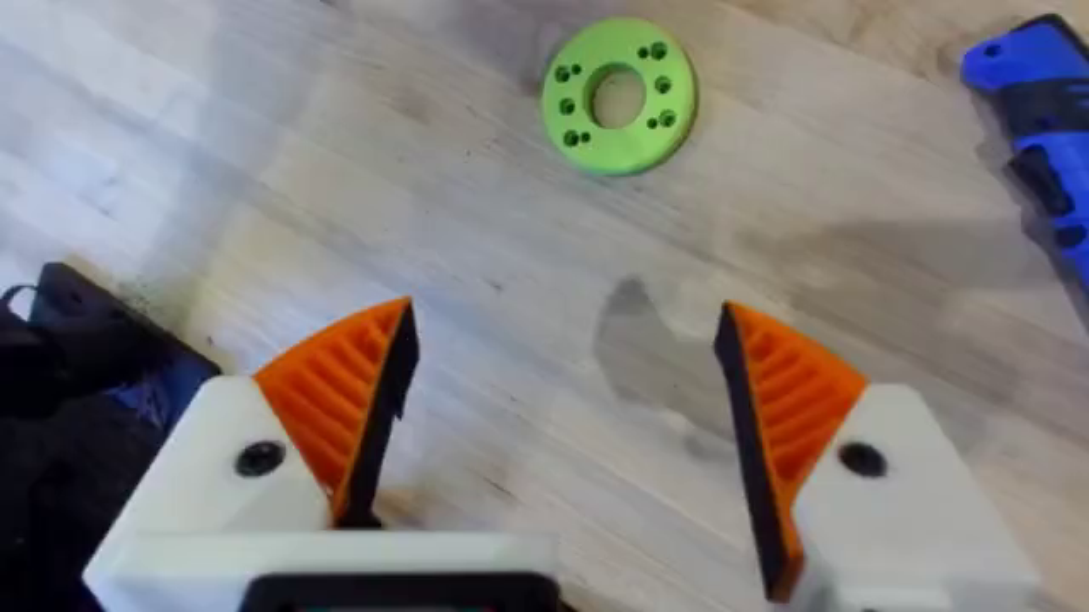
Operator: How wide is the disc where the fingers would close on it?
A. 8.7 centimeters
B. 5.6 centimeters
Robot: A
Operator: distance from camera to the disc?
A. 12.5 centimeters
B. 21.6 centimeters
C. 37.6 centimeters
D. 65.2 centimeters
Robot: C
